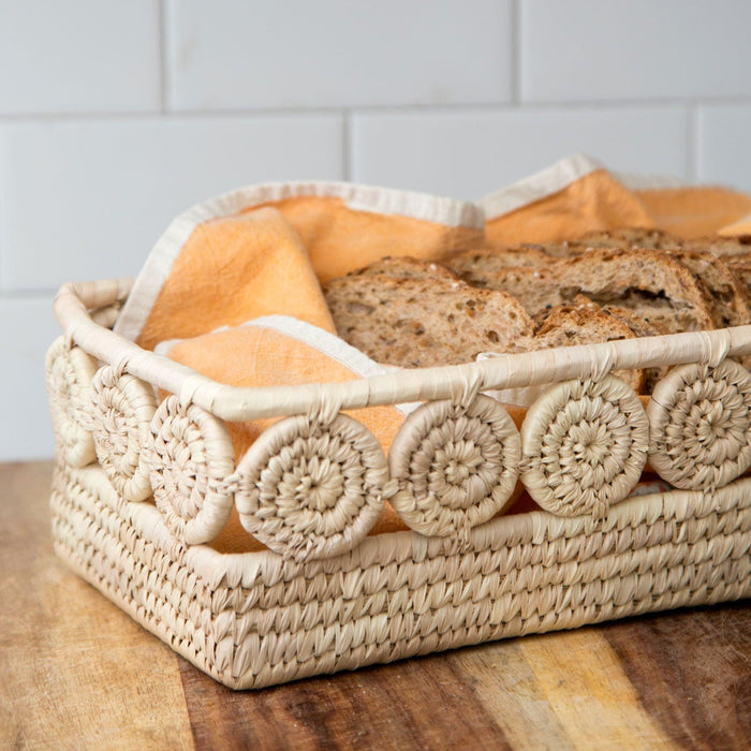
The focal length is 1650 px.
The woven circle medallion seen at (312, 486) measures 5.4 centimetres across.
Physically, the bread seen at (612, 286) is about 10.7 centimetres in length.
Looking at the bread seen at (612, 286) and the woven circle medallion seen at (312, 486), the camera sits closer to the woven circle medallion.
The bread seen at (612, 286) and the woven circle medallion seen at (312, 486) are 20.2 centimetres apart.
